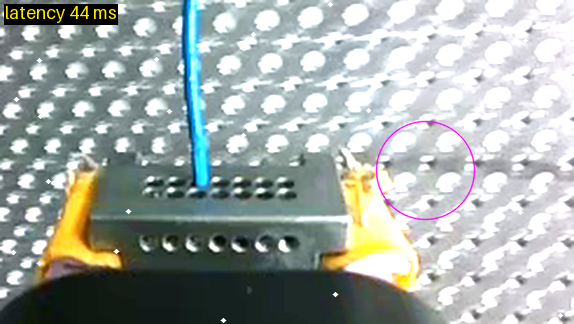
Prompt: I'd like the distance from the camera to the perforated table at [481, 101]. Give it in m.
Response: about 0.324 m

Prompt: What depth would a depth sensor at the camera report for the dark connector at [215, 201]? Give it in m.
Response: about 0.117 m

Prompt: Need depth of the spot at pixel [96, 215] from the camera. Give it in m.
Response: about 0.112 m

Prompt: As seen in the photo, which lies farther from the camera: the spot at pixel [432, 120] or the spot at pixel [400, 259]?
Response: the spot at pixel [432, 120]

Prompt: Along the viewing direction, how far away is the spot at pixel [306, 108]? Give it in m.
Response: about 0.336 m

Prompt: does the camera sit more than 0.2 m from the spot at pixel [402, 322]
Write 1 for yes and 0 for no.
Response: 0

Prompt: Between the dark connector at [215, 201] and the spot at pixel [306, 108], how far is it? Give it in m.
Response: about 0.223 m

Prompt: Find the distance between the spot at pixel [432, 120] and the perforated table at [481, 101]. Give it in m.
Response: about 0.022 m

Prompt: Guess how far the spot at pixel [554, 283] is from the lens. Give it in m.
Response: about 0.349 m

